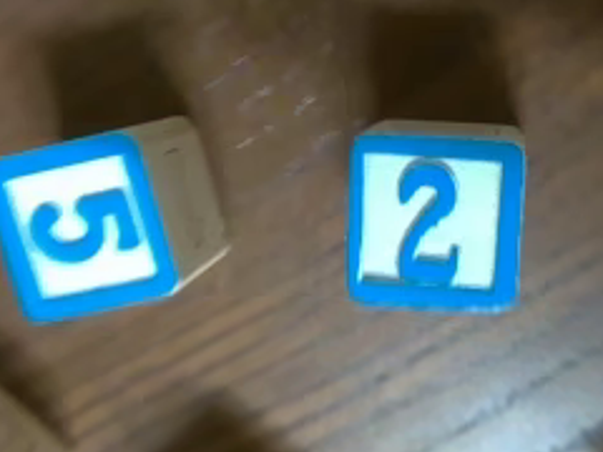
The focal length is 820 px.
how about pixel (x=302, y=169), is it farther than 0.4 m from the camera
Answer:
no
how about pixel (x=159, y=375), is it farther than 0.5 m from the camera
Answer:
no
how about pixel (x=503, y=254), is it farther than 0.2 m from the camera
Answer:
no
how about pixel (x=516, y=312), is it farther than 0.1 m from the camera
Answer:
yes
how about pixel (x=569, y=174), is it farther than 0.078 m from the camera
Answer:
yes
